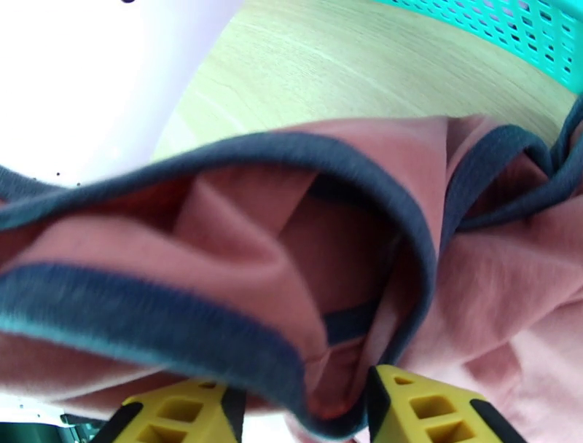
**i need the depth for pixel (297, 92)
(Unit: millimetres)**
227 millimetres

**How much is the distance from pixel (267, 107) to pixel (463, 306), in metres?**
0.215 metres

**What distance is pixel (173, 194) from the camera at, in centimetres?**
6.7 centimetres

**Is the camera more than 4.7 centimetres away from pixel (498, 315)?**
Yes

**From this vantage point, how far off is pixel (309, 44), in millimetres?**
225 millimetres

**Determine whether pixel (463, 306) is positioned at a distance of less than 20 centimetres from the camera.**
Yes

